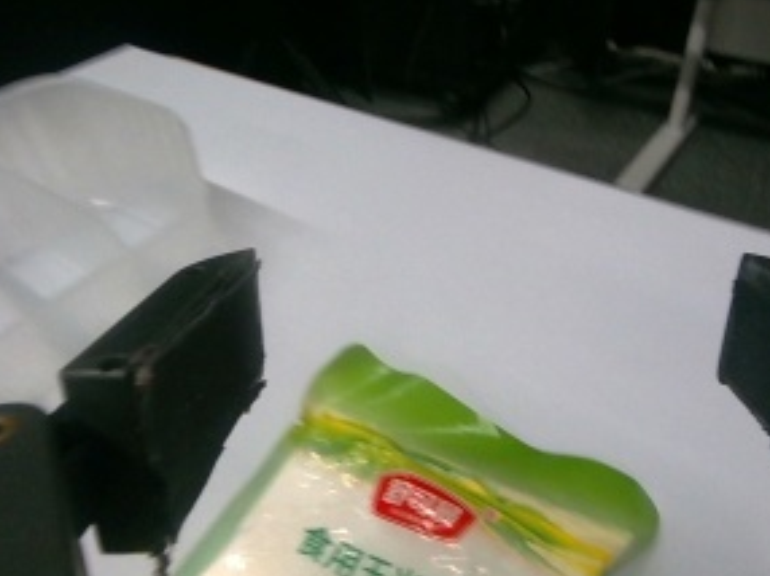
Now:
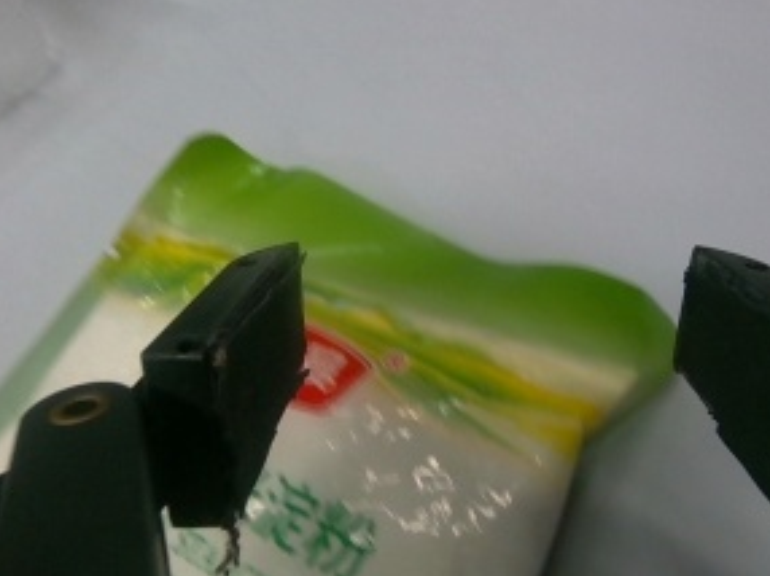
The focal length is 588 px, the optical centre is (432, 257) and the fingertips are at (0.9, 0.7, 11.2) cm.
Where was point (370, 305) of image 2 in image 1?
[471, 476]
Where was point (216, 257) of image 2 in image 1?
[365, 432]
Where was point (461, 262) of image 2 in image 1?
[520, 449]
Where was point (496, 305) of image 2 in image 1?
[546, 482]
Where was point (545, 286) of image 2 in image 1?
[573, 471]
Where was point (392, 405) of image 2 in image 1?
[493, 543]
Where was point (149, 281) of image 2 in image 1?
[325, 445]
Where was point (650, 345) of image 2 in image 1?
[640, 518]
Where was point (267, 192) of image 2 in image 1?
[392, 388]
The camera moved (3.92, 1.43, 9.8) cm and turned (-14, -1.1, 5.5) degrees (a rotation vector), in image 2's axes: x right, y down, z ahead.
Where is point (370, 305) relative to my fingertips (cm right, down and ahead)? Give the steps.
In image 1: (471, 476)
Lens distortion: small
Without the rotation = (471, 476) rotated by (14, 1.1, -5.5) degrees = (493, 319)
Parallax in x = 493 − 370 = 123 px
Pixels from centre = 493 − 432 = 61 px
Depth = (focal length × move right − pixels from centre × move ahead) / parallax = (588 × 3.92 − 61 × 9.8) / 123 = (2304.96 − 597.8) / 123 = 1707.16 / 123 = 13.9 cm
Right of the camera = (x − centre x) × depth / focal length = (370 − 432) × 13.9 / 588 = -1.5 cm
Down from the camera = (y − centre y) × depth / focal length = (305 − 257) × 13.9 / 588 = 1.1 cm
Offset = (right, down, depth) − fingertips = (-1.5, 1.1, 13.9) − (0.9, 0.7, 11.2) = (-2.4, 0.4, 2.7) cm
Between the fingers? no
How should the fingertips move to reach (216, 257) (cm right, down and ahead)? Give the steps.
In image 1: (365, 432)
Lens distortion: small
Without the rotation = (365, 432) rotated by (14, 1.1, -5.5) degrees = (389, 288)
Parallax in x = 389 − 216 = 173 px
Pixels from centre = 389 − 432 = -43 px
Depth = (focal length × move right − pixels from centre × move ahead) / parallax = (588 × 3.92 − (-43) × 9.8) / 173 = (2304.96 − (-421.4)) / 173 = 2726.36 / 173 = 15.8 cm
Right of the camera = (x − centre x) × depth / focal length = (216 − 432) × 15.8 / 588 = -5.8 cm
Down from the camera = (y − centre y) × depth / focal length = (257 − 257) × 15.8 / 588 = 0.0 cm
Offset = (right, down, depth) − fingertips = (-5.8, 0.0, 15.8) − (0.9, 0.7, 11.2) = (-6.7, -0.7, 4.6) cm
Between the fingers? no
